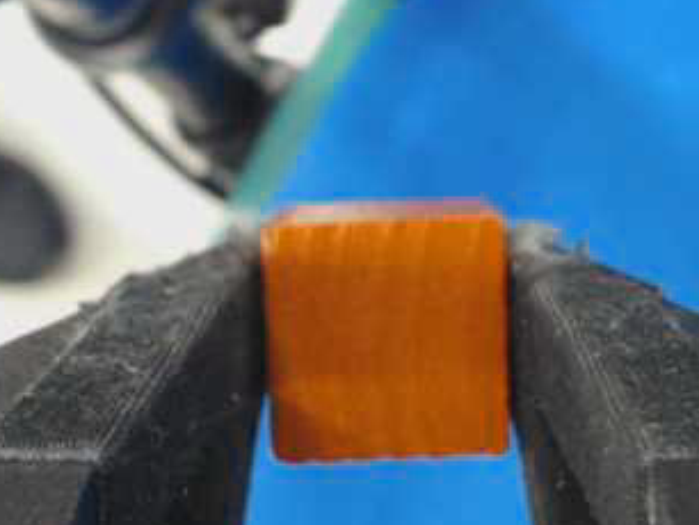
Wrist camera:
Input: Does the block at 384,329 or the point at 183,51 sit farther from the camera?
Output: The point at 183,51 is further.
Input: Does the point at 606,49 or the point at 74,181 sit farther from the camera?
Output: The point at 74,181 is further.
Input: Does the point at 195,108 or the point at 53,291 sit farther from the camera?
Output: The point at 53,291 is further.
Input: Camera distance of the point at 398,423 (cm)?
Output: Maybe 15.6 cm.
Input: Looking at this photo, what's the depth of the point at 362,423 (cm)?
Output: 15.6 cm, roughly.
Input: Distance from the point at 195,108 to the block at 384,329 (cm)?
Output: roughly 25.1 cm
